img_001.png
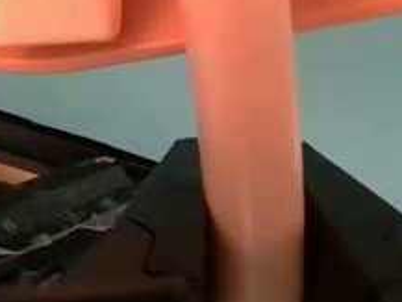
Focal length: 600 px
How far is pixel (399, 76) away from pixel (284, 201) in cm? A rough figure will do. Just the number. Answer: 11
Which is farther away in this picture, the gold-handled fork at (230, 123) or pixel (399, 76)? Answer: pixel (399, 76)
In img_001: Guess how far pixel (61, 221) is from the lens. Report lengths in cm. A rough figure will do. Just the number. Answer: 17
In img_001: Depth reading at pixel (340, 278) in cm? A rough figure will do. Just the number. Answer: 7
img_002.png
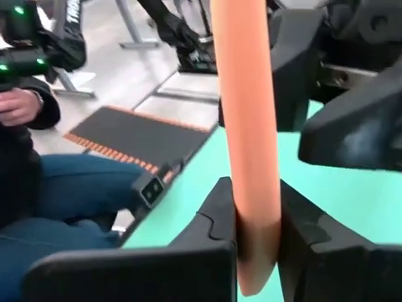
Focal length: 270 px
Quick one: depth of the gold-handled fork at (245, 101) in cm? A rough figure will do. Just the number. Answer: 6
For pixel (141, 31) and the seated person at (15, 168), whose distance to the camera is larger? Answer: pixel (141, 31)
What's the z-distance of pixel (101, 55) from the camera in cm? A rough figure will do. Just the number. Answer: 440
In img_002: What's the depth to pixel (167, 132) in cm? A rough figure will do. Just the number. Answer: 236
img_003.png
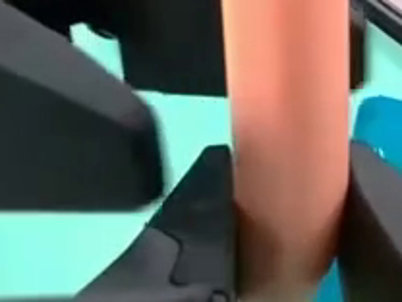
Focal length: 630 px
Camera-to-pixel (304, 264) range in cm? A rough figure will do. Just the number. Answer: 9
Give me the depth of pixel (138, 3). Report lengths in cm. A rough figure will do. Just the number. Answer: 12
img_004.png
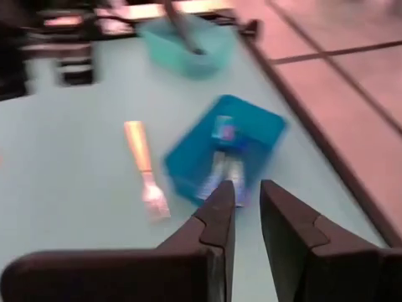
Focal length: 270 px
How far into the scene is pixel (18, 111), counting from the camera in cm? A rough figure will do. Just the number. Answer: 53
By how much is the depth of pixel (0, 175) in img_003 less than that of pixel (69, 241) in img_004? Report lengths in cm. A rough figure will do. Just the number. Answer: 29
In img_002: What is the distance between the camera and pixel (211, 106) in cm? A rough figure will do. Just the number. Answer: 259
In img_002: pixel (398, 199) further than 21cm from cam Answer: Yes
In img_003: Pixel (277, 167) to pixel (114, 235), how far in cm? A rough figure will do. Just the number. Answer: 36
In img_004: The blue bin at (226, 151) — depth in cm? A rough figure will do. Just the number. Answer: 46
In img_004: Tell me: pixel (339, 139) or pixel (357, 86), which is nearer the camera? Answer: pixel (339, 139)
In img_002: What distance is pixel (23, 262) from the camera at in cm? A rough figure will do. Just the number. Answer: 60
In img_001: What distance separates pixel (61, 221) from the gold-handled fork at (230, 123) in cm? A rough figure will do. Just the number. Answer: 10
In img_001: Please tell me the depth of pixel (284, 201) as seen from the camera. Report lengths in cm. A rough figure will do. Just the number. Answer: 8
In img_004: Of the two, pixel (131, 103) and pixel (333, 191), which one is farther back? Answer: pixel (131, 103)
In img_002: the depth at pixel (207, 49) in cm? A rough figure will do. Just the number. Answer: 77
